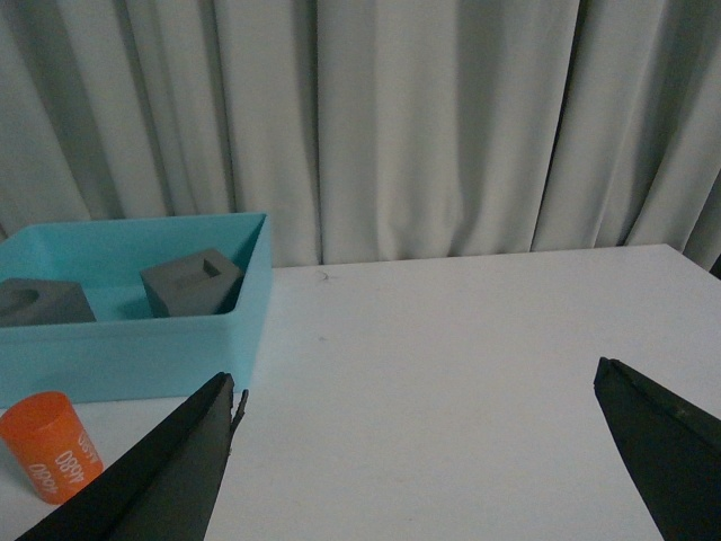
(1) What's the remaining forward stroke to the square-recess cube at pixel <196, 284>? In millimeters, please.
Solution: 337 millimeters
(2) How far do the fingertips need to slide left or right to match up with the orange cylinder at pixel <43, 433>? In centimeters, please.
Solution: 23.4 centimeters to the left
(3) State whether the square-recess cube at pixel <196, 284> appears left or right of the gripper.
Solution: Left
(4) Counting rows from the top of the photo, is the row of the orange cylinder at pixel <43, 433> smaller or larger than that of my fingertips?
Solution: Larger
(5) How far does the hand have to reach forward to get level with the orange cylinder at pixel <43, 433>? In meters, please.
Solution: 0.140 meters
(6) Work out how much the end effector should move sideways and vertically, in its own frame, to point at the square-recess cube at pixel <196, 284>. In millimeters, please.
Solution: 187 millimeters to the left, then 180 millimeters down
